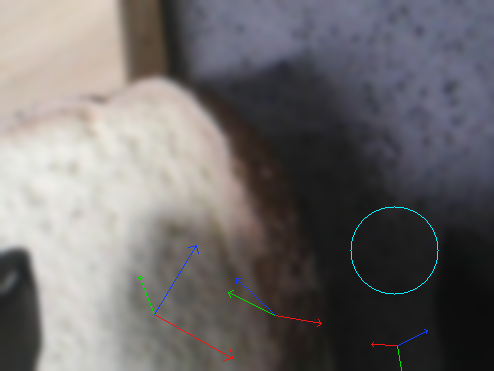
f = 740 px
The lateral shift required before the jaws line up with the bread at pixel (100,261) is 2.8 cm left.
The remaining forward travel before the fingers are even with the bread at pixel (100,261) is 2.6 cm.
